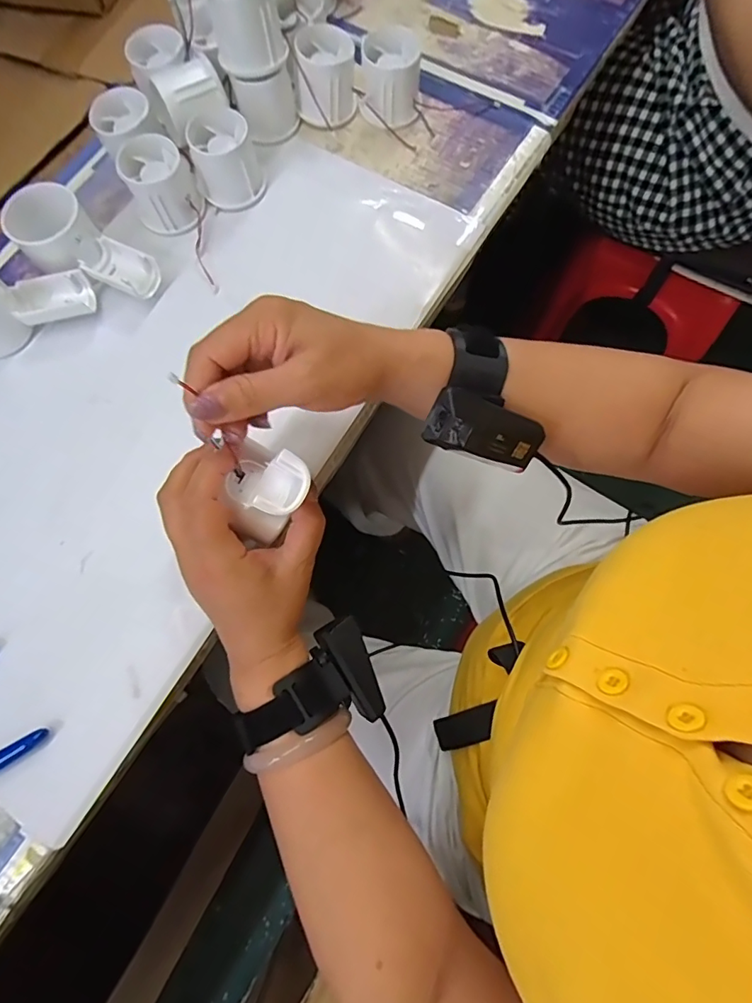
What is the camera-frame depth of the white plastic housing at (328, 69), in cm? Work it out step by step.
Edge pixels: (322, 22), (326, 127)
Actual size parallel to the image plane: about 9.3 cm
Size in pixels = sqrt((326 - 322)^2 + (127 - 22)^2) = 105 px
Focal length: about 490 px
Depth = focal length * actual size / size in pixels = 490 * 9.3 / 105 = 43.4 cm
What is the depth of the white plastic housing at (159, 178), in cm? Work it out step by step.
Edge pixels: (136, 135), (185, 232)
Actual size parallel to the image plane: about 9.3 cm
Size in pixels = sqrt((185 - 136)^2 + (232 - 135)^2) = 109 px
Depth = focal length * actual size / size in pixels = 490 * 9.3 / 109 = 41.8 cm
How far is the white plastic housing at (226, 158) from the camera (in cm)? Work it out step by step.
Edge pixels: (208, 108), (241, 209)
Actual size parallel to the image plane: about 9.2 cm
Size in pixels = sqrt((241 - 208)^2 + (209 - 108)^2) = 106 px
Depth = focal length * actual size / size in pixels = 490 * 9.2 / 106 = 42.5 cm
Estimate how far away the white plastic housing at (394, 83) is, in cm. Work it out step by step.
Edge pixels: (392, 25), (392, 128)
Actual size parallel to the image plane: about 9.2 cm
Size in pixels = 128 - 25 = 103 px
Depth = focal length * actual size / size in pixels = 490 * 9.2 / 103 = 43.8 cm
